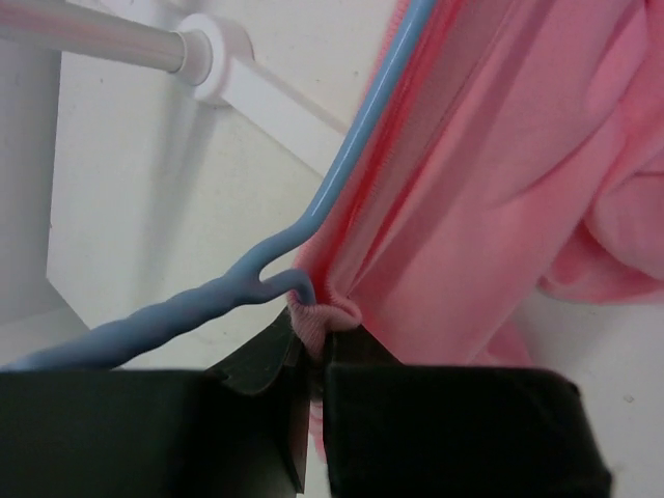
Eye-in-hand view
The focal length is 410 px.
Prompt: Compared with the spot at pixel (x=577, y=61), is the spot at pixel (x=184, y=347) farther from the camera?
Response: yep

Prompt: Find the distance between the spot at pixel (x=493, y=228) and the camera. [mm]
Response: 155 mm

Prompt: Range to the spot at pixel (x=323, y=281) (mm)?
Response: 116 mm

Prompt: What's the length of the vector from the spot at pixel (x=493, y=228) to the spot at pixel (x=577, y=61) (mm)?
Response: 67 mm

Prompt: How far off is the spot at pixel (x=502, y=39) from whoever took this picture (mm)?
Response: 138 mm

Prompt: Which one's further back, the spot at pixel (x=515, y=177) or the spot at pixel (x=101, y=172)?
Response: the spot at pixel (x=101, y=172)

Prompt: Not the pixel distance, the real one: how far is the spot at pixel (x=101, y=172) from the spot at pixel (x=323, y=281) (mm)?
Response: 400 mm

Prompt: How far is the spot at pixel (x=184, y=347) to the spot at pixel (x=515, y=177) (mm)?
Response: 362 mm

